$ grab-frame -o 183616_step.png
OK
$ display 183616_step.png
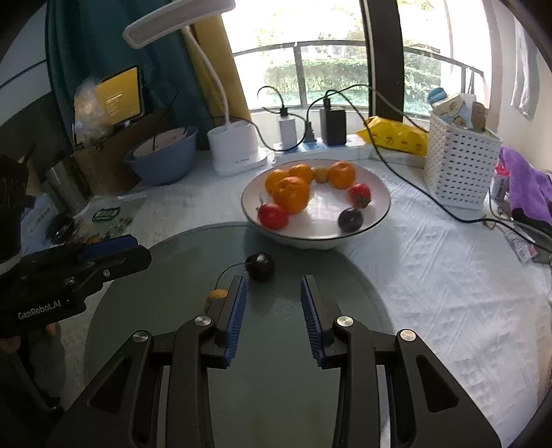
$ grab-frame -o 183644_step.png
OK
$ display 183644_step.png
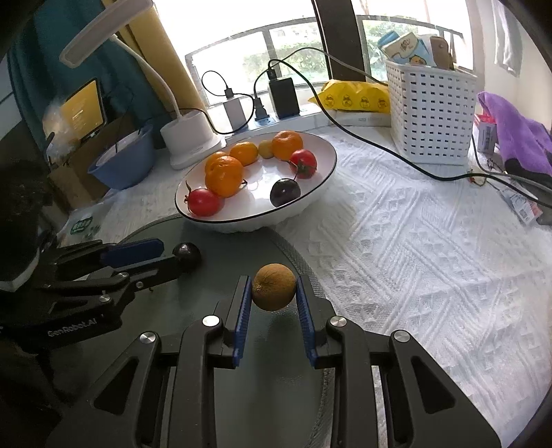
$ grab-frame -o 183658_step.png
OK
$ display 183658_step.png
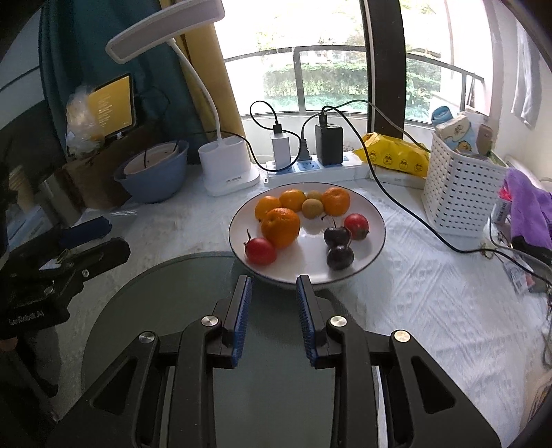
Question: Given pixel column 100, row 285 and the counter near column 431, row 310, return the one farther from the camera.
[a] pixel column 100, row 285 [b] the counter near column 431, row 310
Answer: [a]

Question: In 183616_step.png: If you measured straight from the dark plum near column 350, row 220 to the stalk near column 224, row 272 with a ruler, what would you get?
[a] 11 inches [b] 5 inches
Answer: [b]

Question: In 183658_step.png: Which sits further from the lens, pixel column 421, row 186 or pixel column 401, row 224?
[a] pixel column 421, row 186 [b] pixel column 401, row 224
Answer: [a]

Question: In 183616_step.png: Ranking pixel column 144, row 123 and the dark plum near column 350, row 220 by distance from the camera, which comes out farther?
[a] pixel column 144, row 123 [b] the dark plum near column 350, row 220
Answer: [a]

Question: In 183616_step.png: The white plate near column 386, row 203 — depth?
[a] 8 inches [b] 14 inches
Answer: [a]

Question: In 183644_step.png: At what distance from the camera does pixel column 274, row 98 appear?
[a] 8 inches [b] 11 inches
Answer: [b]

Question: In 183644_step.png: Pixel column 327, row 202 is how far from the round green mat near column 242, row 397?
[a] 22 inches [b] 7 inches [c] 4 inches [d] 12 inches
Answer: [b]

